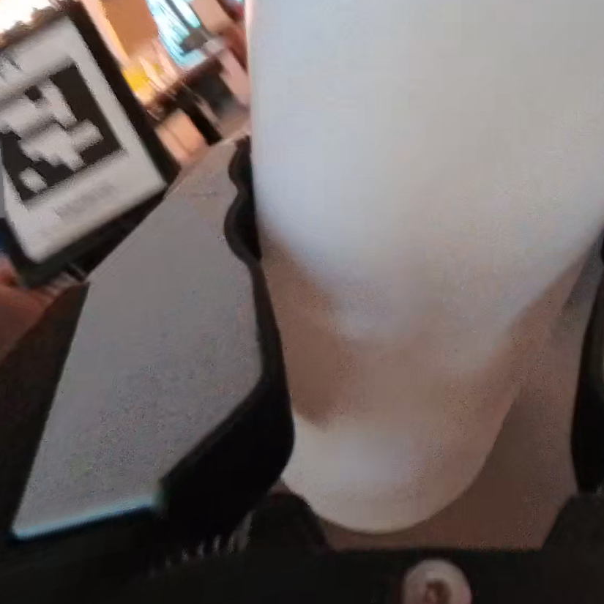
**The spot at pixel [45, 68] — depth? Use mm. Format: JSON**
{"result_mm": 834}

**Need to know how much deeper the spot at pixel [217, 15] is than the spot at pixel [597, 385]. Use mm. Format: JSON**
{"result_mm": 4689}

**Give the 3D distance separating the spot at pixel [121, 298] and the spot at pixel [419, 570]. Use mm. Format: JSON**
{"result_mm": 58}

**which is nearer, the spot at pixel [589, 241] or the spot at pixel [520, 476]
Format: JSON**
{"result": "spot at pixel [589, 241]"}

